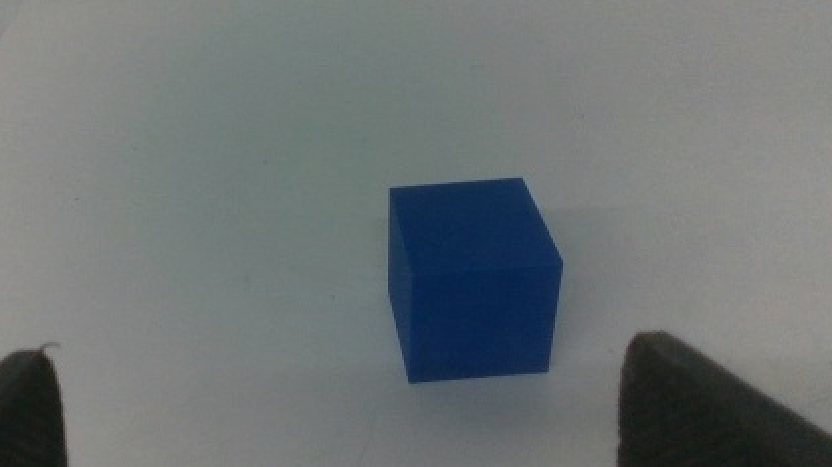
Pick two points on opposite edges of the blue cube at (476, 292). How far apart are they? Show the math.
True span ≈ 6.8 cm
Endpoints: (468, 182), (483, 375)
Apparent span = √((483 − 468)² + (375 − 182)²) = 194 px
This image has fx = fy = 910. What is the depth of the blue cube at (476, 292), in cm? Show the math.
Distance = focal length × true span ÷ apparent span = 910 × 6.8 ÷ 194 = 31.9 cm
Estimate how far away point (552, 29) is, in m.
0.548
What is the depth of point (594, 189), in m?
0.412
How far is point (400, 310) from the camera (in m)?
0.323
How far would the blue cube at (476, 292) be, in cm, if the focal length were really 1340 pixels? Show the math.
Distance = focal length × true span ÷ apparent span = 1340 × 6.8 ÷ 194 = 47.0 cm
